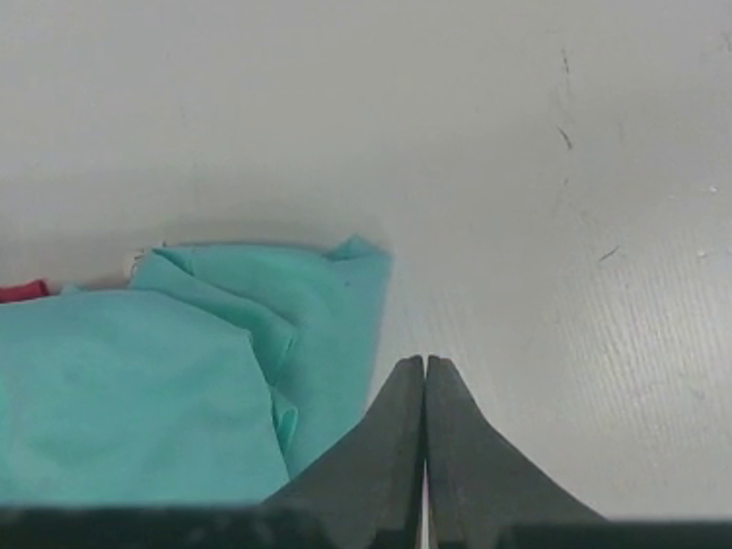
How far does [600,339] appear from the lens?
1.336 feet

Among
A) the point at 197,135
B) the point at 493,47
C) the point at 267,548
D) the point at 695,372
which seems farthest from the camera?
the point at 197,135

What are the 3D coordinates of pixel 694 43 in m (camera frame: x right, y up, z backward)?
(0.178, 0.125, -0.399)

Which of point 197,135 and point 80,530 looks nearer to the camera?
point 80,530

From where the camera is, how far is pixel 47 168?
0.486 m

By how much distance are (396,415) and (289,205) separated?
0.348m

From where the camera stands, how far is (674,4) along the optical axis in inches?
15.82

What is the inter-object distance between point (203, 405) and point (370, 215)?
140 mm

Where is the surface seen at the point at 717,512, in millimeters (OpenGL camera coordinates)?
(189, -129, -391)

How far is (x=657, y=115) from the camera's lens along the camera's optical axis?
403 millimetres

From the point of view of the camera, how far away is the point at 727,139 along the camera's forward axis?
394mm

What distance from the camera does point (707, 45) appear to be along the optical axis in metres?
0.397

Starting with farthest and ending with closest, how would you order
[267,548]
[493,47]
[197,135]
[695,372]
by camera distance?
[197,135], [493,47], [695,372], [267,548]

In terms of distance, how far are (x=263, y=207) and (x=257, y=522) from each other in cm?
42.5

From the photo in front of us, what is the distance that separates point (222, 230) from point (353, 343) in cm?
10.9

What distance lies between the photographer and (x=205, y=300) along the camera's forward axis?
1.326ft

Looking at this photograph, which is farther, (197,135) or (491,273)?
(197,135)

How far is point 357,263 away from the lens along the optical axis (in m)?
0.426

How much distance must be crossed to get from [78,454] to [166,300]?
0.085 metres

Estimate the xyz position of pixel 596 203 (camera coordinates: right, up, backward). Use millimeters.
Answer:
(127, 39, -409)

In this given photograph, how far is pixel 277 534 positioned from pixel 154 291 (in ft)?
1.281

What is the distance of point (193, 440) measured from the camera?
1.263 feet

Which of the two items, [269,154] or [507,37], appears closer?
[507,37]
